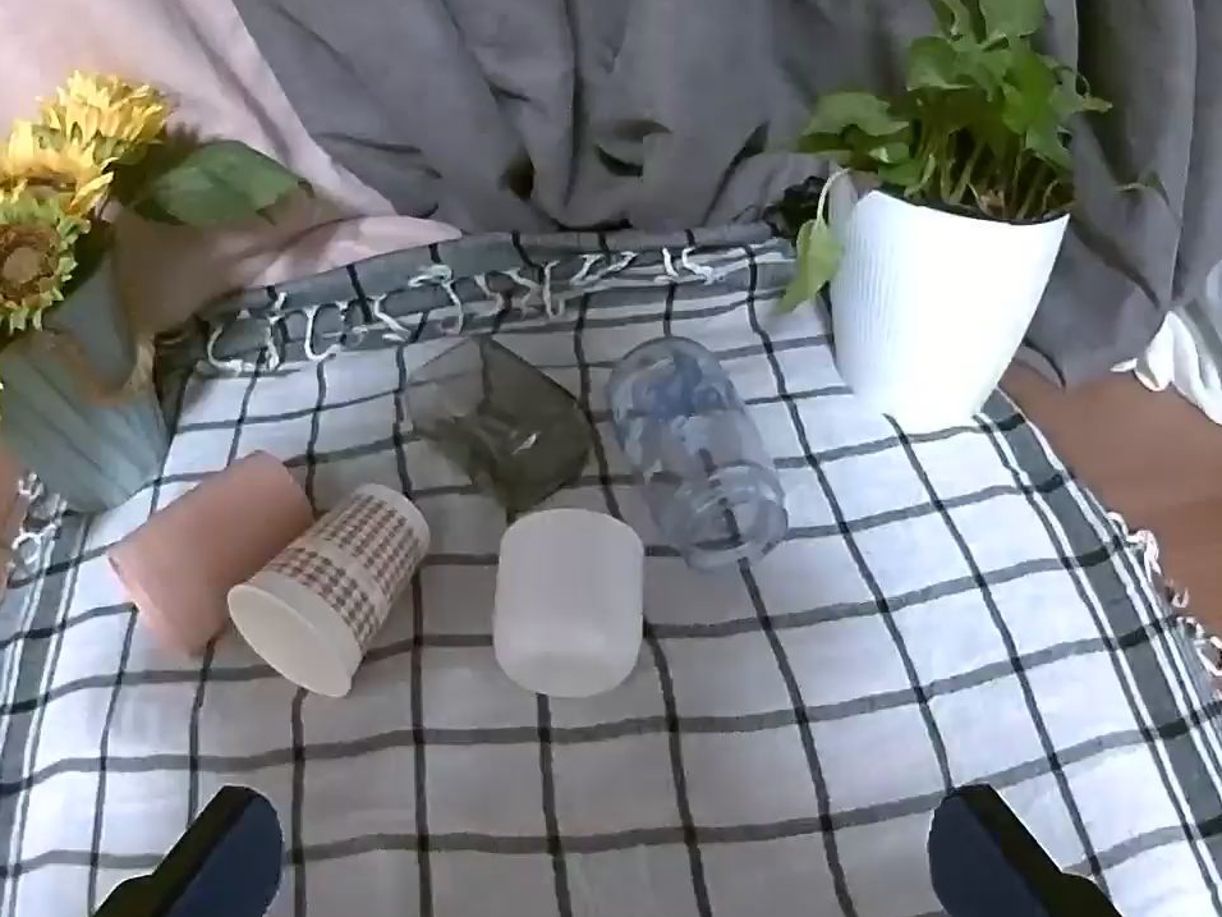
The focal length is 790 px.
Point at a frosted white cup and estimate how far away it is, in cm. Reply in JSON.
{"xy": [570, 603], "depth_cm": 33.0}
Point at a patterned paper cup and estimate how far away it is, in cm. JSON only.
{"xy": [331, 590], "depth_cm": 34.1}
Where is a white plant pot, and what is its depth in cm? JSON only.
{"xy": [951, 289], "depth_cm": 36.4}
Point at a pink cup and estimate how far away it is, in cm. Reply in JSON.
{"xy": [203, 539], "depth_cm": 36.7}
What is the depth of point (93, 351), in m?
0.388
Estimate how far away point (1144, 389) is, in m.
0.474
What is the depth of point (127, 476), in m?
0.467
